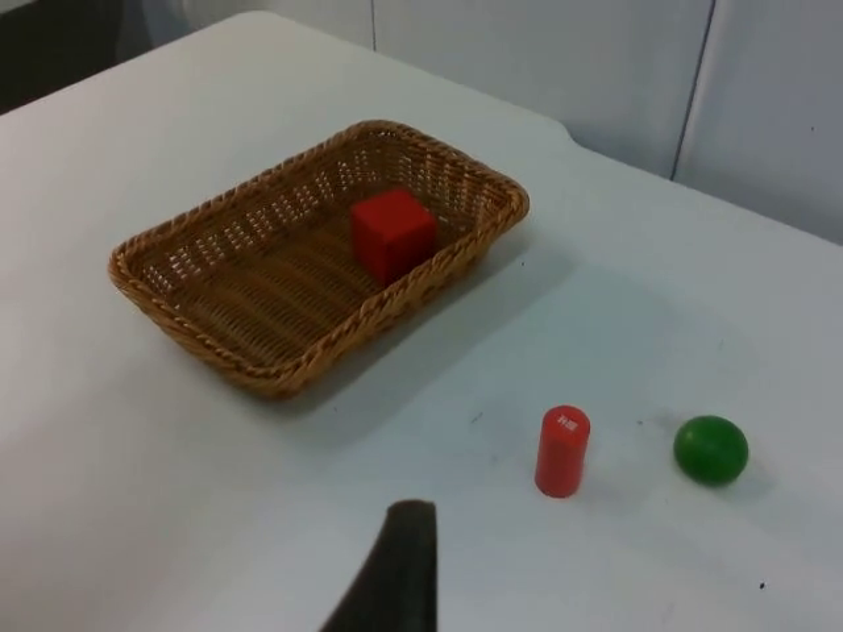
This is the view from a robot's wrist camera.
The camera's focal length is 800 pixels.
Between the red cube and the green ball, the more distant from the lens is the red cube.
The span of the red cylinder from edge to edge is 2.9 cm.
